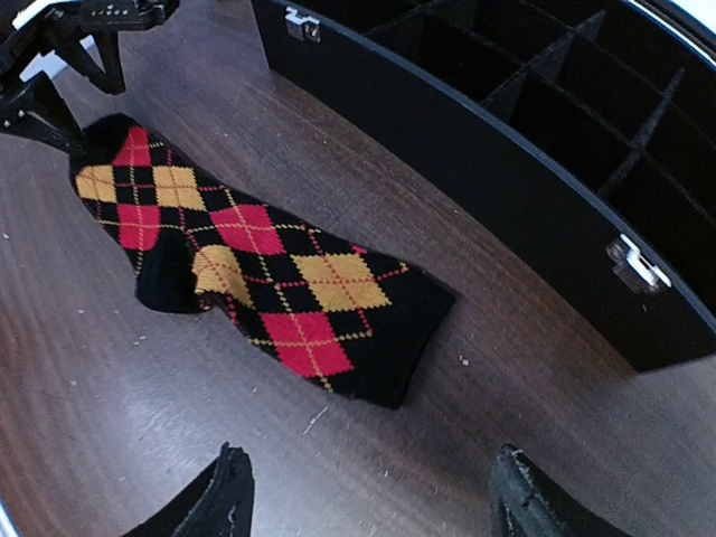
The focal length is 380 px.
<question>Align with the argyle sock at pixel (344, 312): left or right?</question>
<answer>Left</answer>
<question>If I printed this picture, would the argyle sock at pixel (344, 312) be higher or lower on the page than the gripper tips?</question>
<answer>Higher</answer>
